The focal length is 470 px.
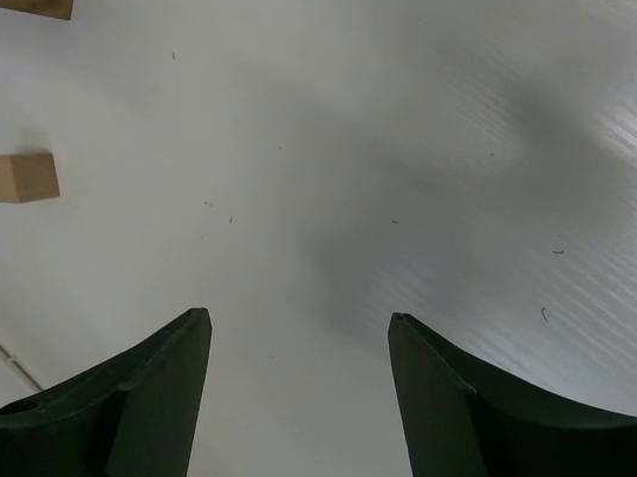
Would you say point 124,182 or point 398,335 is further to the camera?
point 124,182

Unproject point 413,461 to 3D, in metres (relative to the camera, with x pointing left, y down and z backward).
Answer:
(-0.025, 0.059, -0.120)

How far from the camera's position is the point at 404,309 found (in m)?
0.223

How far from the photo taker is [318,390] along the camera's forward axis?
0.842ft

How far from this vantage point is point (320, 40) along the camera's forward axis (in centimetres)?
21.0

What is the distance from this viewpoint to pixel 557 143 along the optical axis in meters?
0.180

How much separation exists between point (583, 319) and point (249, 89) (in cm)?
18.2

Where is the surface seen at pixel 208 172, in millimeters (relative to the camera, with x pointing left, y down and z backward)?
(60, -36, -253)

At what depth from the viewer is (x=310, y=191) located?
0.754ft

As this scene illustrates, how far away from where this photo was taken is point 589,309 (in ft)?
0.619

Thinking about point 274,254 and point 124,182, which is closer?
point 274,254

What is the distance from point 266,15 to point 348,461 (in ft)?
0.780

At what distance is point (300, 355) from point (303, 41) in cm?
16.0

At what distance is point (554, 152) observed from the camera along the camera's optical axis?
18.1 centimetres

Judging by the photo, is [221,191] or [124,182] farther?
[124,182]

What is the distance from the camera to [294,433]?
0.272 m

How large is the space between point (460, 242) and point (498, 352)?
0.053 m

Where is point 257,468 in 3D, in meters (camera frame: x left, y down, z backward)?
(0.040, 0.149, -0.293)

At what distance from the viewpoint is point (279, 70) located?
0.727 feet

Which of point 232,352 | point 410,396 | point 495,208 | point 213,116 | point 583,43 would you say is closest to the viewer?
point 410,396

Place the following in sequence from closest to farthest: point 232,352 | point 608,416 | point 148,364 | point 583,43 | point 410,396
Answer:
1. point 608,416
2. point 148,364
3. point 410,396
4. point 583,43
5. point 232,352

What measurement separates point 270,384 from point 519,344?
0.141 m

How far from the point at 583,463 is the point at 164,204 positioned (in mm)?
257
